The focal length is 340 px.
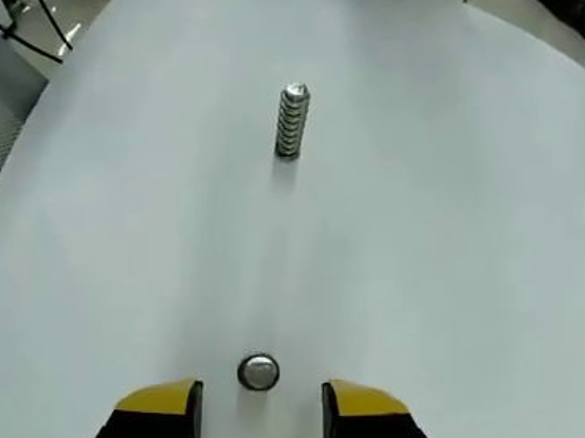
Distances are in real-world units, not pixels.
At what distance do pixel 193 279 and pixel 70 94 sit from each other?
0.662 feet

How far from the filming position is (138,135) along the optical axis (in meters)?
0.21

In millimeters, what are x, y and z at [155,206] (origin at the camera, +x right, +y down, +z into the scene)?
(-82, -8, 191)

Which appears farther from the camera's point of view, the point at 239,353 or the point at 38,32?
the point at 38,32

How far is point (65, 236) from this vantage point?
176 mm

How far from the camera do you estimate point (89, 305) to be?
0.527 feet

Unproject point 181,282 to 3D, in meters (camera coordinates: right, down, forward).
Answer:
(-0.061, 0.035, 0.174)

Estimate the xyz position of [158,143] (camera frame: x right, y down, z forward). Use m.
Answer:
(-0.089, -0.053, 0.211)

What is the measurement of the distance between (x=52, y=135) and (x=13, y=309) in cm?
13.7

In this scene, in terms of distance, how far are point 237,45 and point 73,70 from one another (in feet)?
0.51

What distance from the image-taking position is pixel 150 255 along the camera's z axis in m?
0.18

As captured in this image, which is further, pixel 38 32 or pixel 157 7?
pixel 38 32

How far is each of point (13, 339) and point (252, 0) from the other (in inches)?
14.58

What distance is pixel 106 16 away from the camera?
0.28m

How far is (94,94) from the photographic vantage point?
0.23 metres

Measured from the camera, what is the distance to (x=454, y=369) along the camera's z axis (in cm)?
17.0

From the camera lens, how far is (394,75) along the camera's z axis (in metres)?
0.27

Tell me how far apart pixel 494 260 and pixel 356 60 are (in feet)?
0.64

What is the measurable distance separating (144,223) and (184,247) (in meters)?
0.03

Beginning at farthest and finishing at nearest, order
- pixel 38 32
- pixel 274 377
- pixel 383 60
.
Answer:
pixel 38 32, pixel 383 60, pixel 274 377

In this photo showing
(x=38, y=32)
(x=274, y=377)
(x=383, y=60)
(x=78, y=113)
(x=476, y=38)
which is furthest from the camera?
(x=38, y=32)

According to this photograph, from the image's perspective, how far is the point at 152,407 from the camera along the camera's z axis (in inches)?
3.18

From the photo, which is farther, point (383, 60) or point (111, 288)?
point (383, 60)
